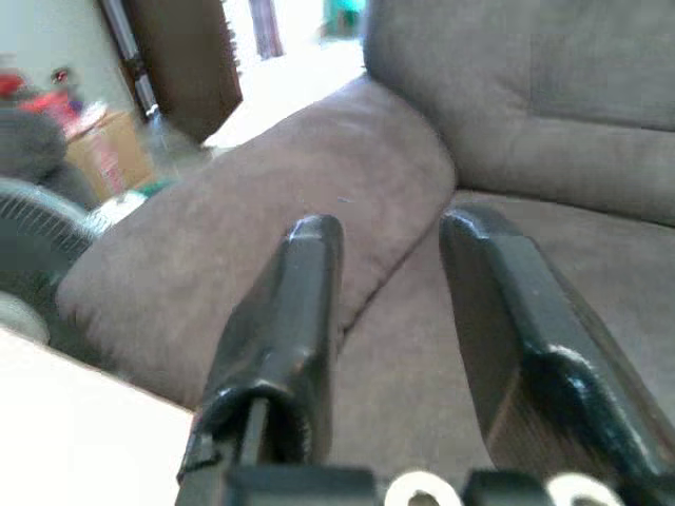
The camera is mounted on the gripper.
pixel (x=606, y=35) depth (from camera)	539 mm
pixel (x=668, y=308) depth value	445 mm
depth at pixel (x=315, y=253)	75 mm
